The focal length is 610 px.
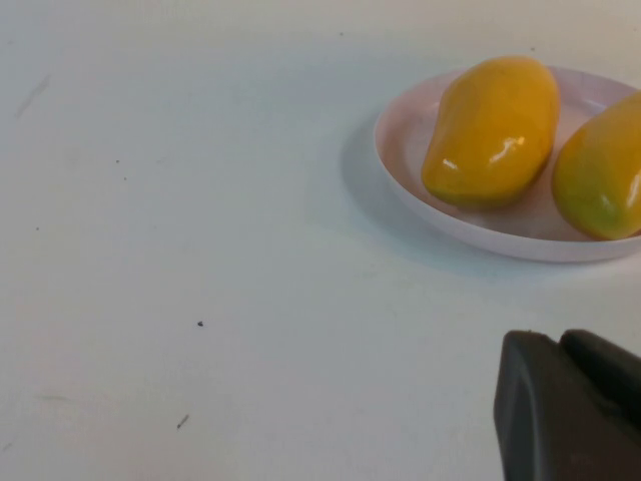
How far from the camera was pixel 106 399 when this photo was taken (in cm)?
25.8

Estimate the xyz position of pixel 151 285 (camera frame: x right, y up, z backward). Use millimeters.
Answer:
(-83, -16, -306)

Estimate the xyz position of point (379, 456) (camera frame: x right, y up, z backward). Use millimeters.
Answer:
(24, -78, -234)

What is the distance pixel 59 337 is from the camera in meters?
0.284

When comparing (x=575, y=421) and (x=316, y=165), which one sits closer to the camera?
(x=575, y=421)

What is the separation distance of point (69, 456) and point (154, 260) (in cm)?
11.1

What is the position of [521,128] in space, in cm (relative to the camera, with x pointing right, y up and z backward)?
(10.1, 6.2, -30.3)

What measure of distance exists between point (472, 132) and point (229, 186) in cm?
14.5

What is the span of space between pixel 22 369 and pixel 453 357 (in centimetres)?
19.0

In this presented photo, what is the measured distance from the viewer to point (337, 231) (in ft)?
1.087

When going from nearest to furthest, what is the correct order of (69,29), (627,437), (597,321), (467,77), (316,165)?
(627,437)
(597,321)
(467,77)
(316,165)
(69,29)

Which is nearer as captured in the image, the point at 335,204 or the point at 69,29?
the point at 335,204

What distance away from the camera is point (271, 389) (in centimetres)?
25.8

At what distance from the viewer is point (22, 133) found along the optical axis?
41.8 cm

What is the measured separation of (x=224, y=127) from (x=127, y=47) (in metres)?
0.164

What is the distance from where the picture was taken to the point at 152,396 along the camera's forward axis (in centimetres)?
25.8

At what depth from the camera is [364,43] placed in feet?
1.655

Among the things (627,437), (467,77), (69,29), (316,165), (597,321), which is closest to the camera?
(627,437)

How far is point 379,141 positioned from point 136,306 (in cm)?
17.2

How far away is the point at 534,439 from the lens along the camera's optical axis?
7.7cm

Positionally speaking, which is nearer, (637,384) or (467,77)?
(637,384)

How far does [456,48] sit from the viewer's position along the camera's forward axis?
0.490 m

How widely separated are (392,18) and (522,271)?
0.321m
